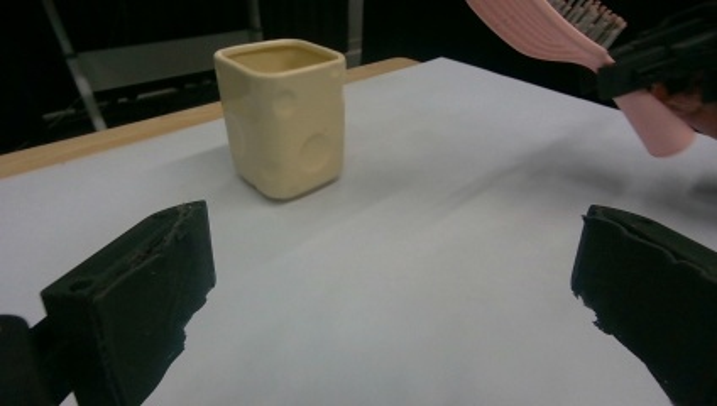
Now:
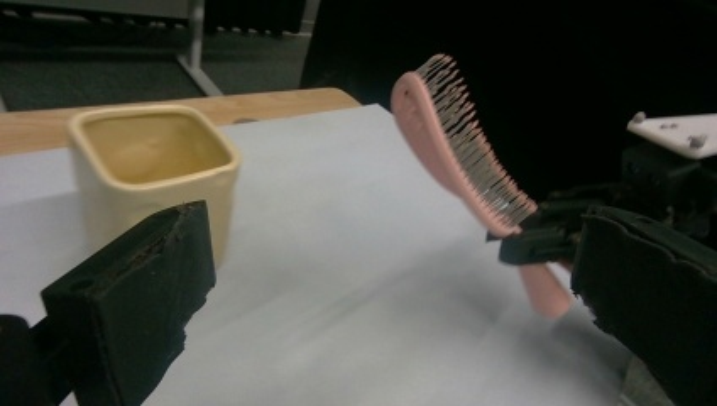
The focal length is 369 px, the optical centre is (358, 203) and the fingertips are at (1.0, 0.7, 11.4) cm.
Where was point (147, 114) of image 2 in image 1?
[267, 48]
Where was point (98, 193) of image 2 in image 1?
[247, 104]
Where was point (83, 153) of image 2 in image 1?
[234, 65]
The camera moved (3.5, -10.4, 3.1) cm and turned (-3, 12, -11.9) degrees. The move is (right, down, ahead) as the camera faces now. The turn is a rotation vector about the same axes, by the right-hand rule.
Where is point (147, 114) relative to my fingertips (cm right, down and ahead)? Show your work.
Same point in image 1: (267, 48)
Lens distortion: small
With the camera's turn undone = (267, 48) rotated by (3, -12, 11.9) degrees = (217, -13)
Parallax in y = -13 - 114 = -127 px
Pixels from centre = -13 - 203 = -216 px
Depth = (focal length * move down - pixels from centre * move ahead) / parallax = (369 * (-10.4) - (-216) * 3.1) / (-127) = (-3837.6 - (-669.6)) / (-127) = -3168 / (-127) = 24.9 cm
Right of the camera = (x - centre x) * depth / focal length = (147 - 358) * 24.9 / 369 = -14.2 cm
Down from the camera = (y - centre y) * depth / focal length = (114 - 203) * 24.9 / 369 = -6.0 cm
From the fingertips = (right, down, depth) - fingertips = (-14.2, -6.0, 24.9) - (1.0, 0.7, 11.4) = (-15.2, -6.7, 13.5) cm
Between the fingers? no
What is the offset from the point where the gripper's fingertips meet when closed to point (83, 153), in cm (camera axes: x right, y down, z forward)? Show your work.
Same point in image 1: (234, 65)
Lens distortion: small
With the camera's turn undone = (234, 65) rotated by (3, -12, 11.9) degrees = (175, -6)
Parallax in y = -6 - 153 = -159 px
Pixels from centre = -6 - 203 = -209 px
Depth = (focal length * move down - pixels from centre * move ahead) / parallax = (369 * (-10.4) - (-209) * 3.1) / (-159) = (-3837.6 - (-647.9)) / (-159) = -3189.7 / (-159) = 20.1 cm
Right of the camera ≈ -15.2 cm
Down from the camera ≈ -2.8 cm
From the fingertips = (right, down, depth) - fingertips = (-15.2, -2.8, 20.1) - (1.0, 0.7, 11.4) = (-16.2, -3.5, 8.7) cm
Between the fingers? no
